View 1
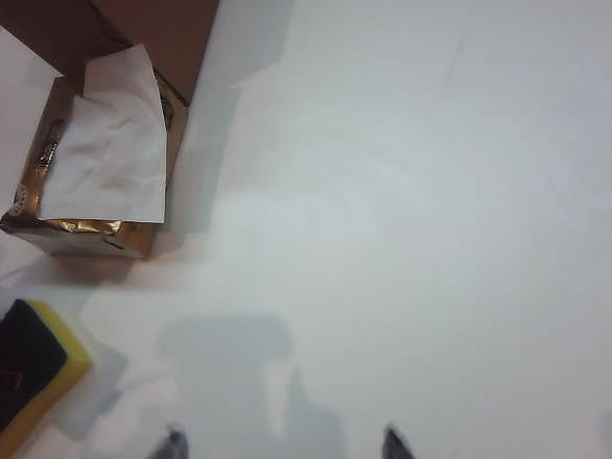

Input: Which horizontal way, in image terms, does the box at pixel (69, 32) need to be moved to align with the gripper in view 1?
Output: right
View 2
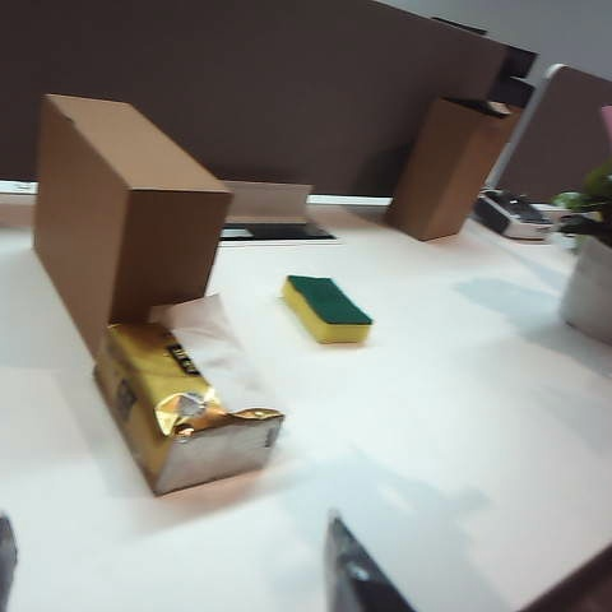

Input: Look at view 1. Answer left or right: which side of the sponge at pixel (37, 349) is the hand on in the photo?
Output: right
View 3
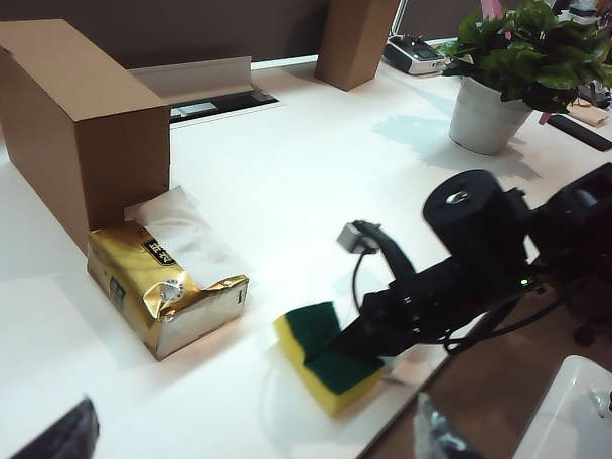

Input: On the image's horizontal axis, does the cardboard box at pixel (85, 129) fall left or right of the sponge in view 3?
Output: left
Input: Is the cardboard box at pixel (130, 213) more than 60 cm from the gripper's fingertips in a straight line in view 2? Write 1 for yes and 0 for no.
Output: 0
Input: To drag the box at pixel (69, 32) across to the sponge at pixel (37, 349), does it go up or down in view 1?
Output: down
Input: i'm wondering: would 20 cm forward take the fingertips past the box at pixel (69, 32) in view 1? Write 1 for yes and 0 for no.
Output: 0
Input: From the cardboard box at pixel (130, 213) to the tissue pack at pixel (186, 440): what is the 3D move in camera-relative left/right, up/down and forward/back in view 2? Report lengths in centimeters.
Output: right 4.5 cm, down 16.2 cm, back 4.0 cm
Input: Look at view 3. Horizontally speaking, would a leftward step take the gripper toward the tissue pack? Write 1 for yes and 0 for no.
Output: 1
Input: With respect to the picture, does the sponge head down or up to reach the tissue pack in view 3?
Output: up
